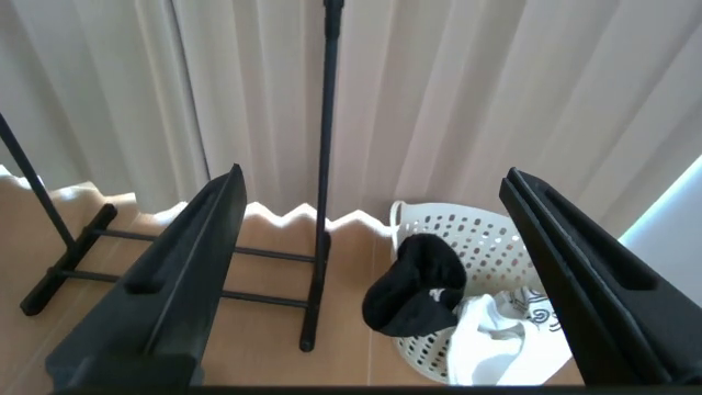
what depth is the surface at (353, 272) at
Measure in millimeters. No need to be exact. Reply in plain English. Looking through the camera, the surface at (353, 272) is about 1176 millimetres away.
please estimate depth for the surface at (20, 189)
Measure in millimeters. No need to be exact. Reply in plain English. The z-distance from the camera to the surface at (20, 189) is 1271 millimetres.
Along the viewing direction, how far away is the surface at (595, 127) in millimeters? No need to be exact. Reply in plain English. In this image, the depth of the surface at (595, 127) is roughly 969 millimetres.
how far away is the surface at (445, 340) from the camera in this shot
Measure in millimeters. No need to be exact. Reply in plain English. The surface at (445, 340) sits 769 millimetres from the camera.
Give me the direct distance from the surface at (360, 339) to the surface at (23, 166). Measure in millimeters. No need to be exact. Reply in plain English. A string stretched from the surface at (360, 339) to the surface at (23, 166) would measure 976 millimetres.
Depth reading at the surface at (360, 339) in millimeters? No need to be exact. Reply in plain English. From the viewpoint of this photo, the surface at (360, 339) is 1009 millimetres away.
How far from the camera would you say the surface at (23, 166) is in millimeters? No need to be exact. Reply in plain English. The camera is separated from the surface at (23, 166) by 862 millimetres.
